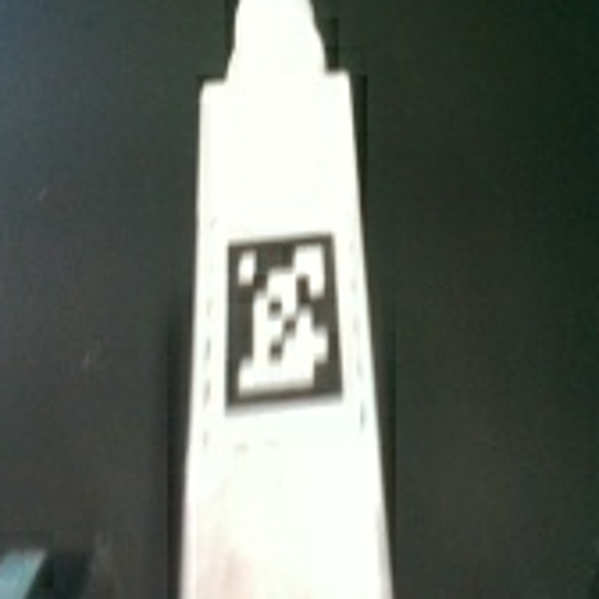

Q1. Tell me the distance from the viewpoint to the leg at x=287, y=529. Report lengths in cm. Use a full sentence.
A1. The distance between the camera and the leg at x=287, y=529 comes out to 8.6cm.

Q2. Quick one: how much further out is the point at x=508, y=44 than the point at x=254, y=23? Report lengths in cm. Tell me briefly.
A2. Depth-wise, the point at x=508, y=44 exceeds the point at x=254, y=23 by 2.5cm.

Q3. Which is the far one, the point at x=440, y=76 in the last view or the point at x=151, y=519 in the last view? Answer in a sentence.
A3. Of the point at x=440, y=76 in the last view and the point at x=151, y=519 in the last view, the more remote from the camera is the point at x=440, y=76 in the last view.

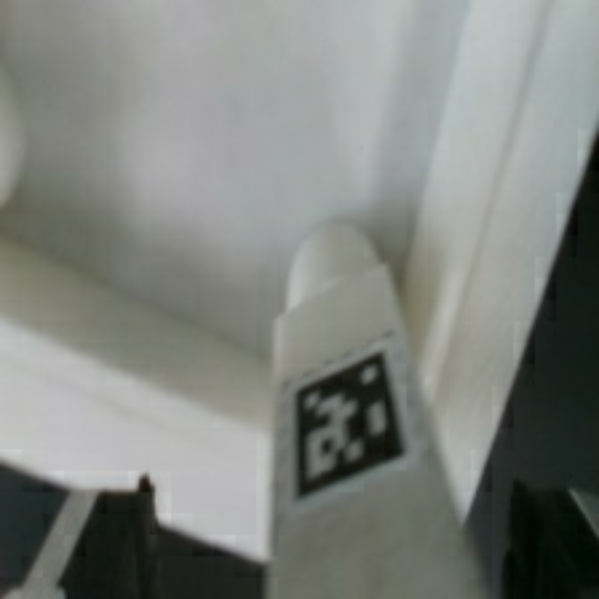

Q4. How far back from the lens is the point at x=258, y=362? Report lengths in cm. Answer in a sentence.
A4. The image puts the point at x=258, y=362 at a depth of 14.4cm.

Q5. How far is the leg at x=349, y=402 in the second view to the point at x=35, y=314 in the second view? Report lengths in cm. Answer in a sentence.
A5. The leg at x=349, y=402 in the second view and the point at x=35, y=314 in the second view sit about 9.1cm from each other.

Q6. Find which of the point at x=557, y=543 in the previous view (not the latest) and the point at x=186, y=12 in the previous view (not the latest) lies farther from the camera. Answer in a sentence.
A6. Of the point at x=557, y=543 in the previous view (not the latest) and the point at x=186, y=12 in the previous view (not the latest), the one sitting further away is the point at x=186, y=12 in the previous view (not the latest).

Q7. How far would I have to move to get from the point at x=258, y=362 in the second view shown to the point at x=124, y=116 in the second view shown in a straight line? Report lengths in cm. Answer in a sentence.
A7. From the point at x=258, y=362 in the second view shown to the point at x=124, y=116 in the second view shown it is 6.0cm.

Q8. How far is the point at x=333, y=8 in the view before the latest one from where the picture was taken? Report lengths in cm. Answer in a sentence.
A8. Judging by eye, the point at x=333, y=8 in the view before the latest one is 16.9cm from the camera.

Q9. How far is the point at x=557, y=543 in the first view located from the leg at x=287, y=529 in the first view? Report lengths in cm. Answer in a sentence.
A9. The estimated distance from the leg at x=287, y=529 in the first view to the point at x=557, y=543 in the first view is 6.2cm.

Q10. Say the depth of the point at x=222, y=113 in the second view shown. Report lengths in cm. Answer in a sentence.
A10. The point at x=222, y=113 in the second view shown appears at a camera distance of 12.7cm.

